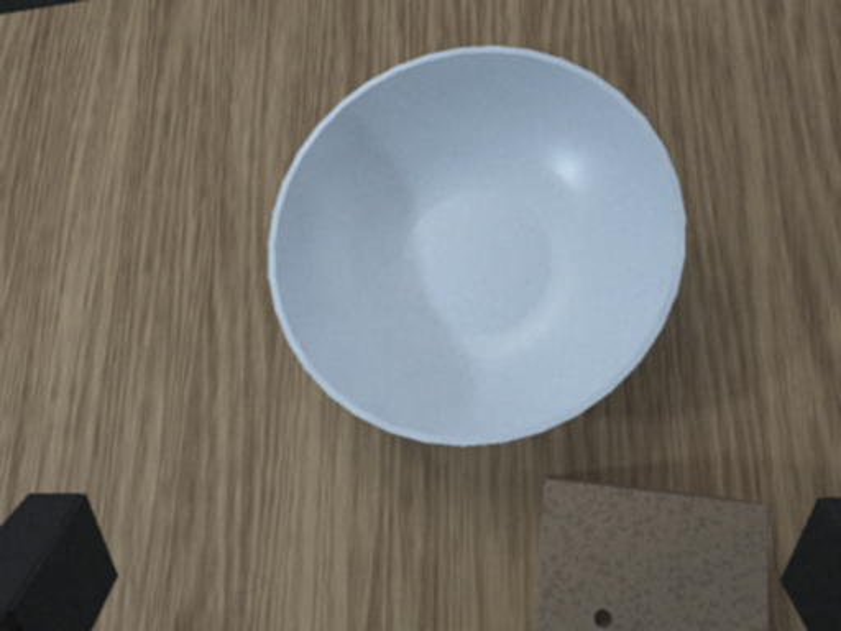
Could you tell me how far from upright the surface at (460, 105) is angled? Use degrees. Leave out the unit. 41
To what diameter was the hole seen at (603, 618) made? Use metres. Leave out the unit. 0.006
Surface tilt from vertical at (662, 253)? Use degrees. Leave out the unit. 26
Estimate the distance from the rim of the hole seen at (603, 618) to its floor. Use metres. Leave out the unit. 0.005
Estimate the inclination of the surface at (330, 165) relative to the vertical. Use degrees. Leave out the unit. 32
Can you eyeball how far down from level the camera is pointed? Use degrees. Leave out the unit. 72
